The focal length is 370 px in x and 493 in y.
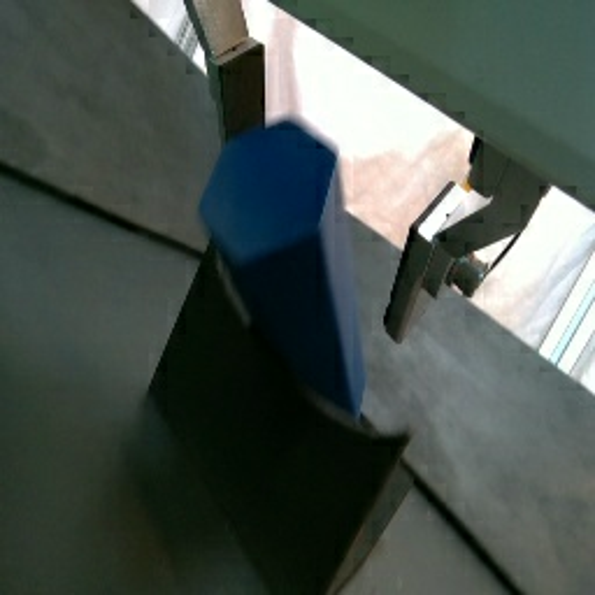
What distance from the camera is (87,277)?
0.250 metres

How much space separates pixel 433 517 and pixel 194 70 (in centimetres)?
48.8

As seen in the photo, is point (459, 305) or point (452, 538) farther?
point (459, 305)

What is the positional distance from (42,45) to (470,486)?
48.7 cm

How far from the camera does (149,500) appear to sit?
145 mm

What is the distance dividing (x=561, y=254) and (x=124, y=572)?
583mm

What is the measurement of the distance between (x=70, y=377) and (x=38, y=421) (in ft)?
0.100

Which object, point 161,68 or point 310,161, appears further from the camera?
point 161,68

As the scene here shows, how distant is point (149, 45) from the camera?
0.431 meters

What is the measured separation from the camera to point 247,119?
196 mm

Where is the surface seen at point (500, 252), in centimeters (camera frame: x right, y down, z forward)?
(31.0, -5.3, 53.2)

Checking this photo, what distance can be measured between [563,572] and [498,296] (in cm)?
30.3

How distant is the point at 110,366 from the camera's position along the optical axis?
0.194m

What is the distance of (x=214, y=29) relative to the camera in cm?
17.7

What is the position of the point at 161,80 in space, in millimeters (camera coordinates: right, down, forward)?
(-157, -201, 440)

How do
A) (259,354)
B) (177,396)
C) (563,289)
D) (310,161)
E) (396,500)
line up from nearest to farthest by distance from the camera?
(310,161) < (259,354) < (177,396) < (396,500) < (563,289)

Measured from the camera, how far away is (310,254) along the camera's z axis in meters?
0.115

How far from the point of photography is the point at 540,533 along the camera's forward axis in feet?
1.004

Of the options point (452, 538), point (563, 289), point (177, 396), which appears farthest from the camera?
point (563, 289)

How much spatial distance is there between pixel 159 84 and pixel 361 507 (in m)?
0.435

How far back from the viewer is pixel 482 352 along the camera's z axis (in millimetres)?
410

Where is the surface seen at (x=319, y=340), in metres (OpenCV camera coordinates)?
(0.012, 0.012, 0.148)
